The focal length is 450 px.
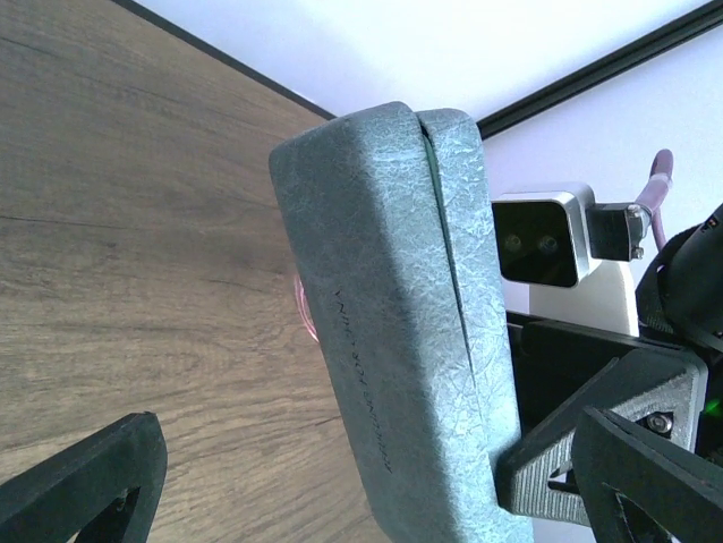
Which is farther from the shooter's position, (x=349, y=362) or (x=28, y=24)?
(x=28, y=24)

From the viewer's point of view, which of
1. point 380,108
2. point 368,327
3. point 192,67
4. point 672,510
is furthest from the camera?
point 192,67

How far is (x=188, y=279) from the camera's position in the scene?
36.8 centimetres

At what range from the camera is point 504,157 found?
0.83 meters

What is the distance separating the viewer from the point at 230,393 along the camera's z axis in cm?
36.5

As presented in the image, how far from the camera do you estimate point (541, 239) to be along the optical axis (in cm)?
19.0

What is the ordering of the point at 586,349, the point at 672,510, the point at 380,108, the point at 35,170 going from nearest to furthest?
the point at 672,510 → the point at 380,108 → the point at 586,349 → the point at 35,170

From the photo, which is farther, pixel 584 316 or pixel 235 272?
pixel 235 272

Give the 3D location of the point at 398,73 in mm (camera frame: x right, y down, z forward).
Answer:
(54, -291, 651)

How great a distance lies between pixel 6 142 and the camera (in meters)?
0.29

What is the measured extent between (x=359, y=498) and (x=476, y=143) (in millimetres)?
430

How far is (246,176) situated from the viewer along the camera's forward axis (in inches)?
18.38

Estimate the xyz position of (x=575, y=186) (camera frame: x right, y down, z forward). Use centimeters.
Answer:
(8.9, -3.5, 18.3)

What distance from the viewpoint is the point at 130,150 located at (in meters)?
0.36

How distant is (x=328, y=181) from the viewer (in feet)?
0.39

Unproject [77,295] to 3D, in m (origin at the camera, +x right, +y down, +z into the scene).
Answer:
(-0.188, 0.016, 0.293)

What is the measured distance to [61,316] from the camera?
0.28 metres

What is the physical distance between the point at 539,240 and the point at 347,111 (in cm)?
58.2

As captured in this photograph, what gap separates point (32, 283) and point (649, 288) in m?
0.36

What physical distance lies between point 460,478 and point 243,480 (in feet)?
0.91

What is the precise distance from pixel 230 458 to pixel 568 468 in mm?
283

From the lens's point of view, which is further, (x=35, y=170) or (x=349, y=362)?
(x=35, y=170)
